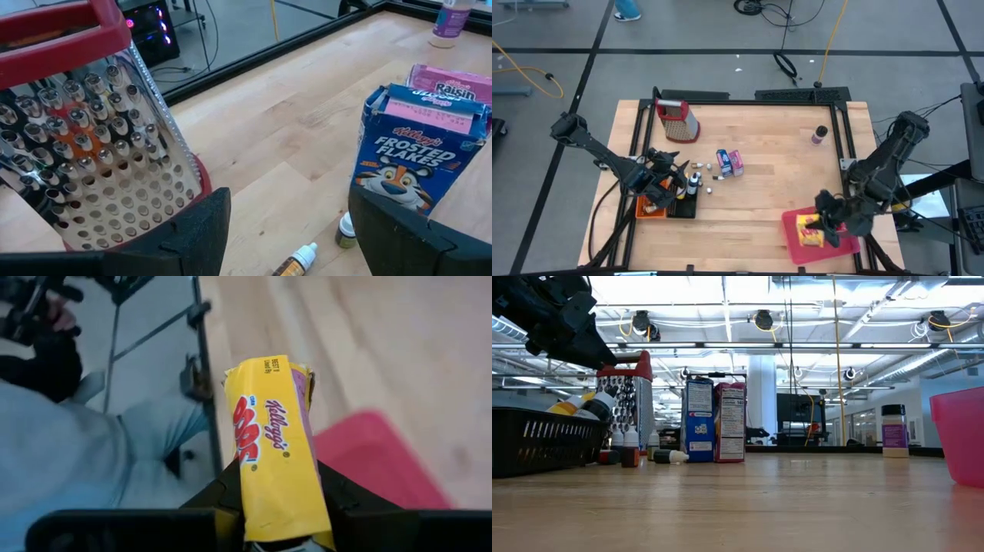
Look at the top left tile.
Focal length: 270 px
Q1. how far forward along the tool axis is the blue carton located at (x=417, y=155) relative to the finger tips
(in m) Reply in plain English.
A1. Along where the gripper points, the separation between its tips and the blue carton located at (x=417, y=155) is 0.089m.

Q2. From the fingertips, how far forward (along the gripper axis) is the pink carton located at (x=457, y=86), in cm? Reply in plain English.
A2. The forward distance from the fingertips along the gripper's pointing direction to the pink carton located at (x=457, y=86) is 11.9cm.

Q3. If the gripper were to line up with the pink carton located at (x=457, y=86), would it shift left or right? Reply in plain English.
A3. To reach the pink carton located at (x=457, y=86), the hand has to go right.

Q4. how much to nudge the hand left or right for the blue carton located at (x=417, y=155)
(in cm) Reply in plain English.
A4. Taken left-right from the claw, the blue carton located at (x=417, y=155) is located 10.6cm right.

